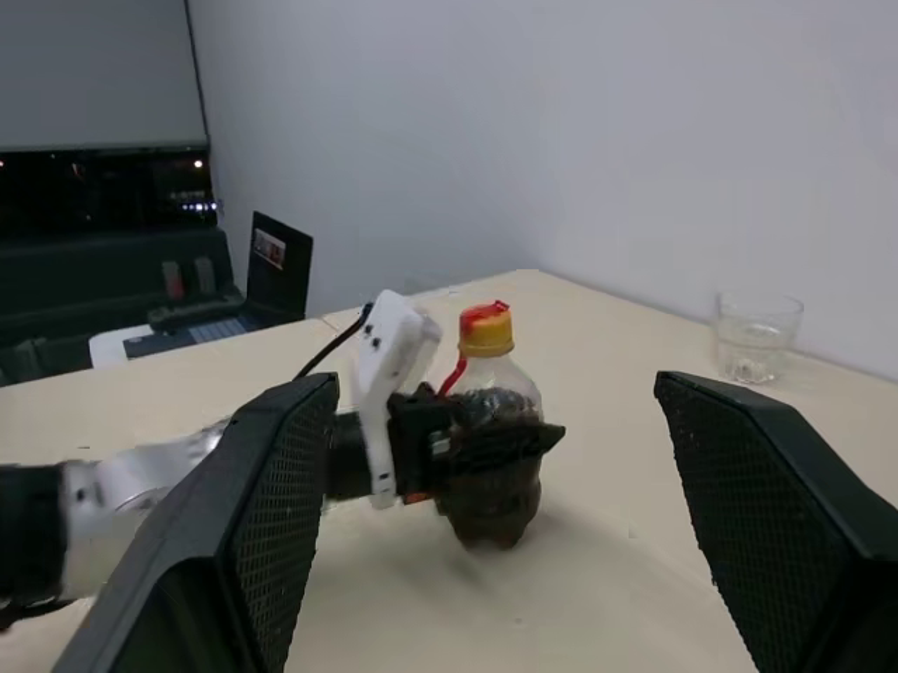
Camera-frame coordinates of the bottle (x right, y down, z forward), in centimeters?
(3.2, 9.9, 32.6)
